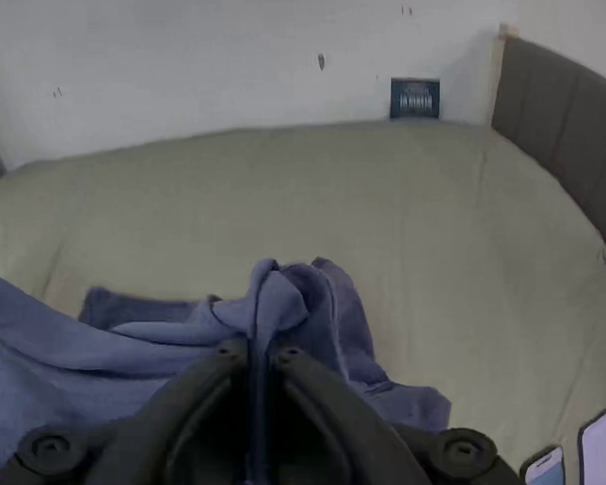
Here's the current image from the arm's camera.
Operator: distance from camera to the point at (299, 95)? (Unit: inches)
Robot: That's 31.9 in.
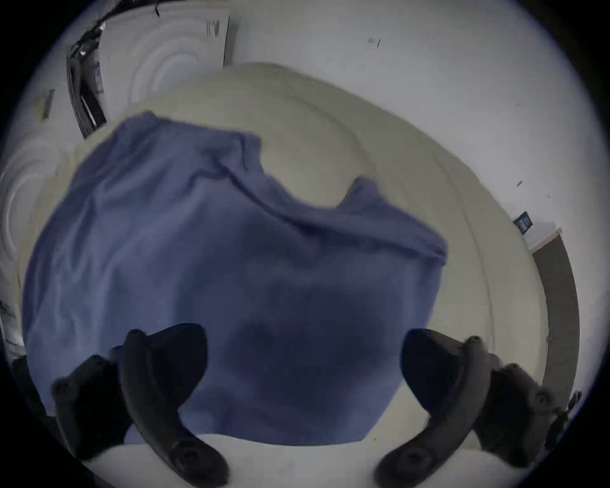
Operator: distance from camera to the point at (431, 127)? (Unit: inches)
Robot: That's 21.4 in.
